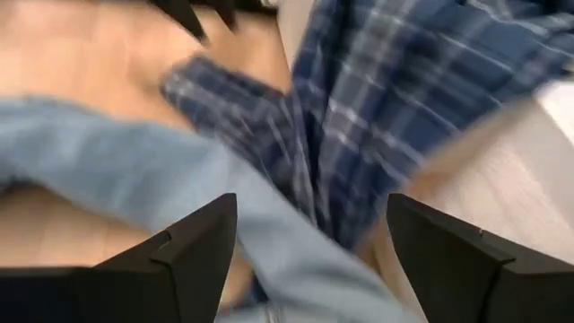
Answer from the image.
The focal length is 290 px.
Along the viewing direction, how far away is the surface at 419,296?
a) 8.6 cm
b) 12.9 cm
a
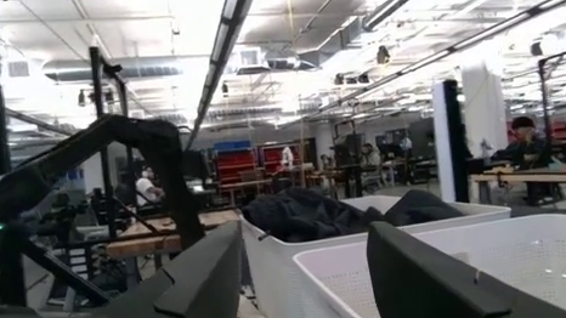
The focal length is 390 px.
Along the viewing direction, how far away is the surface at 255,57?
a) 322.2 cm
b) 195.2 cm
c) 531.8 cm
c
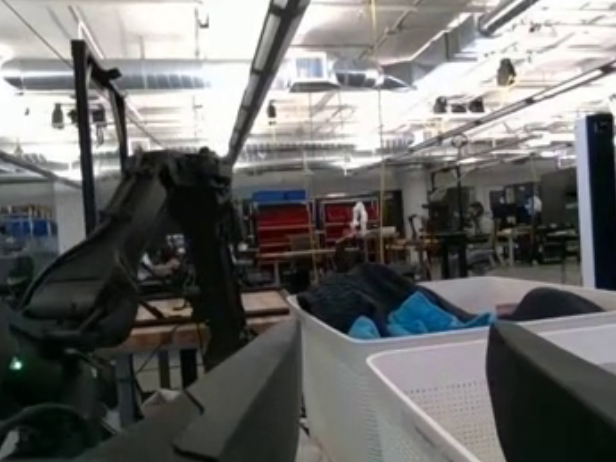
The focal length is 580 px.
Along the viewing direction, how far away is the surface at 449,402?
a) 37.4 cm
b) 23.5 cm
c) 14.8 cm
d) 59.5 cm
a
